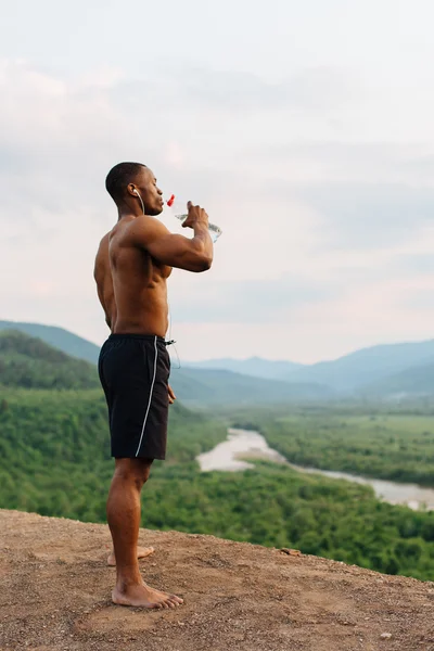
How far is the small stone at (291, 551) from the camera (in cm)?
534.0
